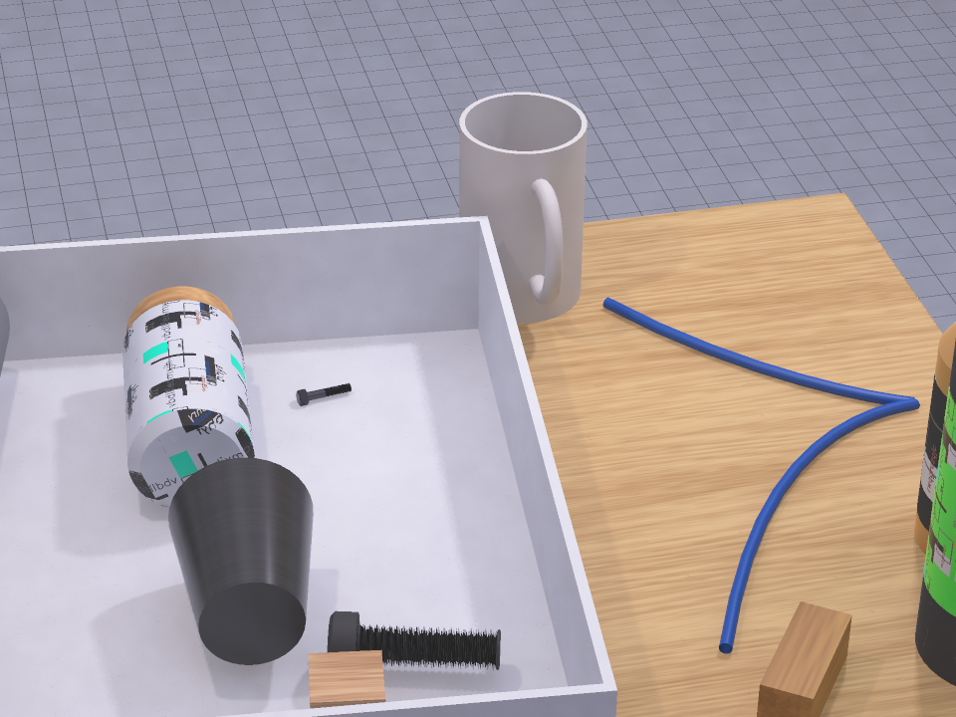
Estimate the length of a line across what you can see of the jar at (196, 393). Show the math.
Real span ~ 6.3 cm
Opposite edges: (124, 402), (246, 388)
Span in pixels = sqrt((246 - 124)**2 + (402 - 388)**2) = 123 px
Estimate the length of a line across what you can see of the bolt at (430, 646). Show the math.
Real span ~ 8.2 cm
Opposite edges: (327, 633), (499, 655)
Span in pixels = sqrt((499 - 327)**2 + (655 - 633)**2) = 173 px
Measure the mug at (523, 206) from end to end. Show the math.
Real span ~ 13.3 cm
Opposite edges: (523, 92), (523, 323)
Span in pixels = 323 - 92 = 231 px
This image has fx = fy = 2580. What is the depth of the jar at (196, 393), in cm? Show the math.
Distance = focal length * real span / span in pixels = 2580 * 6.3 / 123 = 132.1 cm
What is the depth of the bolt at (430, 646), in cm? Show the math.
Distance = focal length * real span / span in pixels = 2580 * 8.2 / 173 = 122.3 cm
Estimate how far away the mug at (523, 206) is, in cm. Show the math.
Distance = focal length * real span / span in pixels = 2580 * 13.3 / 231 = 148.5 cm
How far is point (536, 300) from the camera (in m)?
1.465
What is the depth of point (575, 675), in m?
1.200
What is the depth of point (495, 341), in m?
1.405
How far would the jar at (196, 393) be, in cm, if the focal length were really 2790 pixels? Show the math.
Distance = focal length * real span / span in pixels = 2790 * 6.3 / 123 = 142.9 cm
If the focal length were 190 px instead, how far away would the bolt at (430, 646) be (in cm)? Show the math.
Distance = focal length * real span / span in pixels = 190 * 8.2 / 173 = 9.0 cm
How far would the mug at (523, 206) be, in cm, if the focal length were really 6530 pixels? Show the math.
Distance = focal length * real span / span in pixels = 6530 * 13.3 / 231 = 376.0 cm
